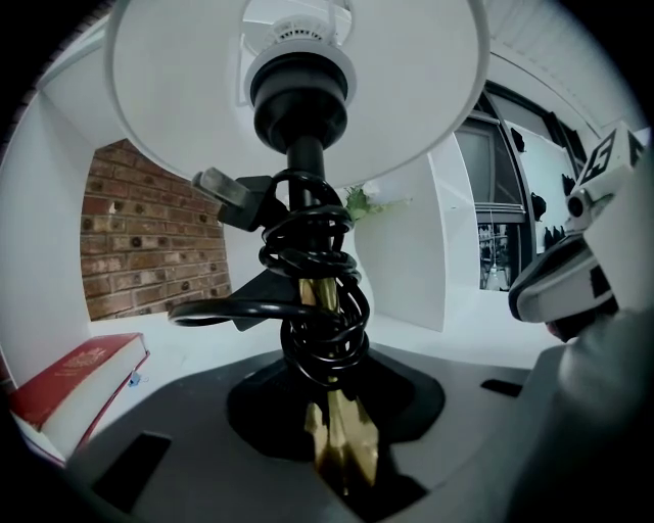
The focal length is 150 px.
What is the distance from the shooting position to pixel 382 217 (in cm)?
29.5

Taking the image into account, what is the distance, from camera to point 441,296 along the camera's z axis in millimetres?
210

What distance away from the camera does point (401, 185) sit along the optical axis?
24.5 cm

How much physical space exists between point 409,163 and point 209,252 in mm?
804

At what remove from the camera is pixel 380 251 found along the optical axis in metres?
0.316

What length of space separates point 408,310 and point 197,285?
75.3cm

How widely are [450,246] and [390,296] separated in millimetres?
285

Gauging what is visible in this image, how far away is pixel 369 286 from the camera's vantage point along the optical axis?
361 millimetres

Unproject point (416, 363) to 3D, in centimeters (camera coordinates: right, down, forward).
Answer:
(11.4, 13.0, 16.6)

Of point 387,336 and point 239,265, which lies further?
point 239,265

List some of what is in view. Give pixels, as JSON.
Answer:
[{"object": "black cord", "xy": [313, 333]}]

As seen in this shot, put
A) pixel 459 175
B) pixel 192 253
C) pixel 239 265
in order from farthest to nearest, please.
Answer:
1. pixel 239 265
2. pixel 192 253
3. pixel 459 175

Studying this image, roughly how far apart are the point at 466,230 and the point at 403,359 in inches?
15.99

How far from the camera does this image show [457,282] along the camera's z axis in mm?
392

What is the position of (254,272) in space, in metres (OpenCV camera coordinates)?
(-0.359, 0.041, 0.706)

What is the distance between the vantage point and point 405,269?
267 millimetres

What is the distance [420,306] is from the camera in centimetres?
24.6

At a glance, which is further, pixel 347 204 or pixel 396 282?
pixel 396 282
